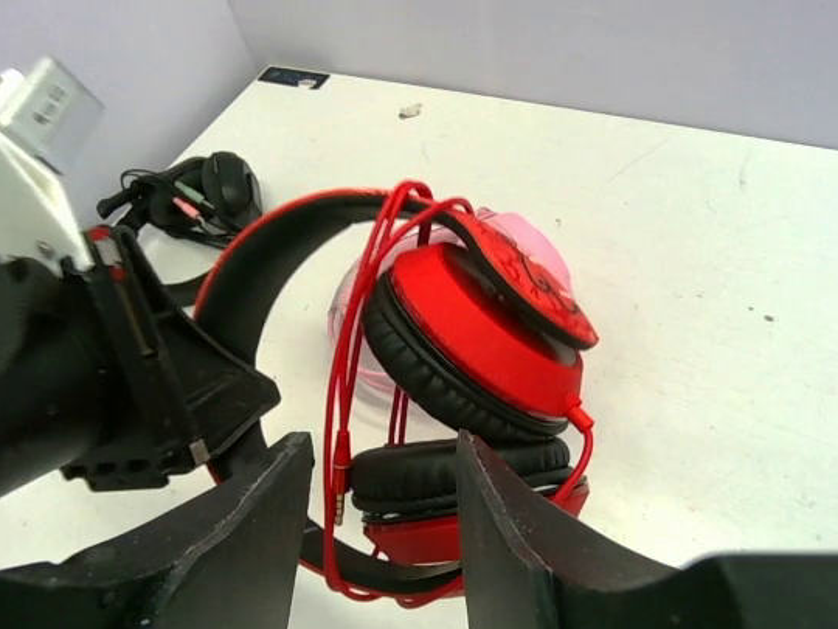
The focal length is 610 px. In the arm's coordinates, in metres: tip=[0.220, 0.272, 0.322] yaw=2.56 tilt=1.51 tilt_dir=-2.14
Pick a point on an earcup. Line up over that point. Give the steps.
Earcup: at (422, 371)
Spot straight below the gripper: (439, 559)
Error right in the image ≈ 0.005 m (measured in the arm's xy plane; from this camera angle, the point appears left of the landing spot)
Error up in the image ≈ 0.045 m
Image right, in the arm's axes = (cos(yaw), sin(yaw)) = (cos(2.56), sin(2.56)) = (-0.836, 0.549)
Image up, in the arm's axes = (-sin(yaw), cos(yaw)) = (-0.549, -0.836)
Move = error right × image right + error up × image up = 0.005 × (-0.836, 0.549) + 0.045 × (-0.549, -0.836) = (-0.029, -0.035) m
Target = tip + move = (0.220, 0.272) + (-0.029, -0.035) = (0.191, 0.237) m
Distance to move = √((-0.029)² + (-0.035)²) = 0.045 m
Lined up before the move (within 0.02 m)? 0.045 ≥ 0.02, so no
